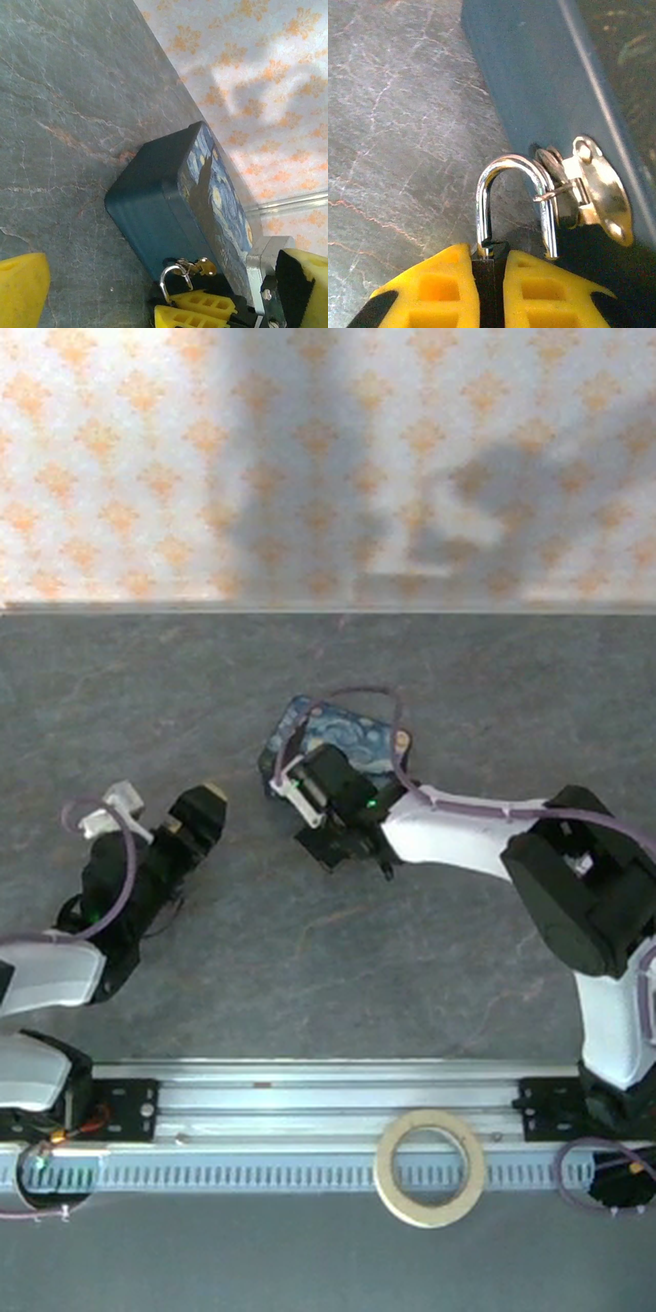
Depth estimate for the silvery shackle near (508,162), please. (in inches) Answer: 3.1 in
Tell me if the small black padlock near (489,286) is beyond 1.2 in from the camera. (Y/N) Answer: Y
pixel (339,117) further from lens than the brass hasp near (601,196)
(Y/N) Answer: Y
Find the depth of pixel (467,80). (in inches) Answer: 4.5 in
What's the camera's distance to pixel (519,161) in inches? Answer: 3.0 in
